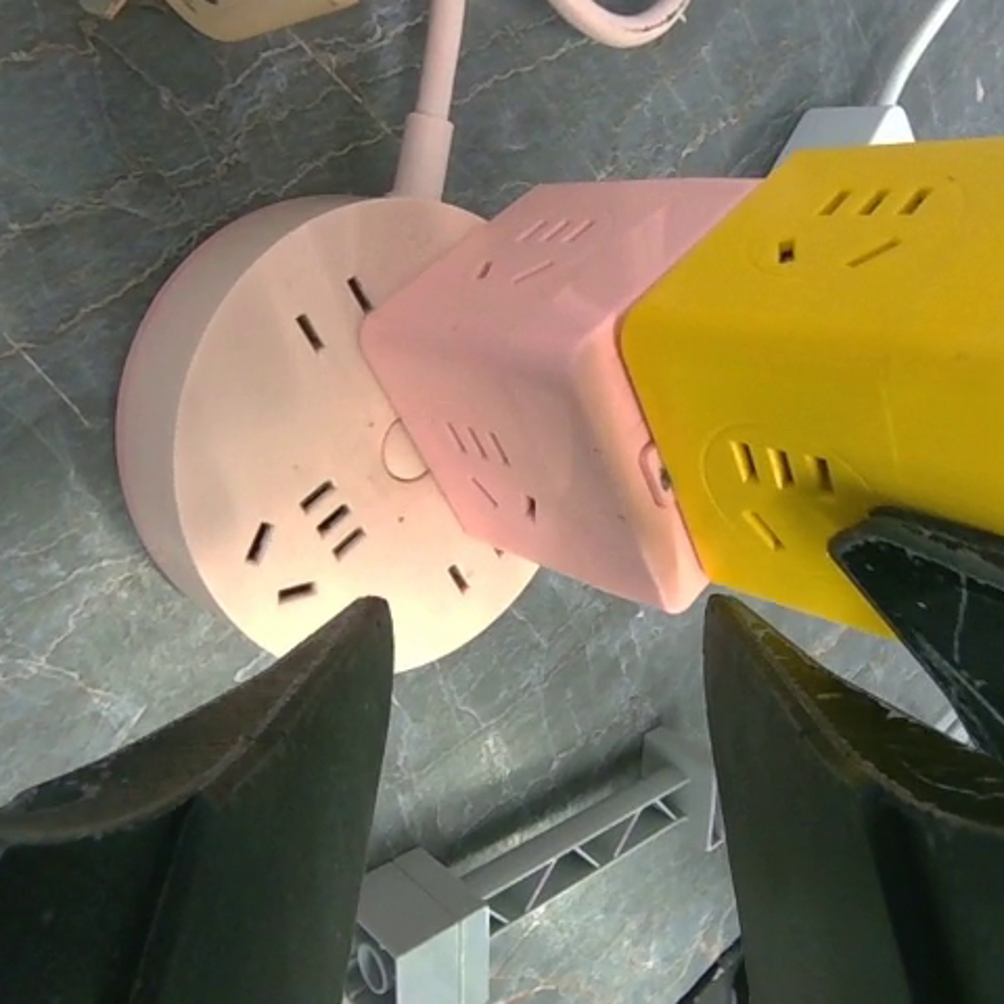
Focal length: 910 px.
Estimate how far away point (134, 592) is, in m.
0.184
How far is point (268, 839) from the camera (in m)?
0.083
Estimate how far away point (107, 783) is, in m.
0.076
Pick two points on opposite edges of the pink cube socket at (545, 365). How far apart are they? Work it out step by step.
Actual span ~ 7.4 cm
Edges: (521, 555), (568, 186)
Span in the image = sqrt((568 - 521)**2 + (555 - 186)**2) = 372 px
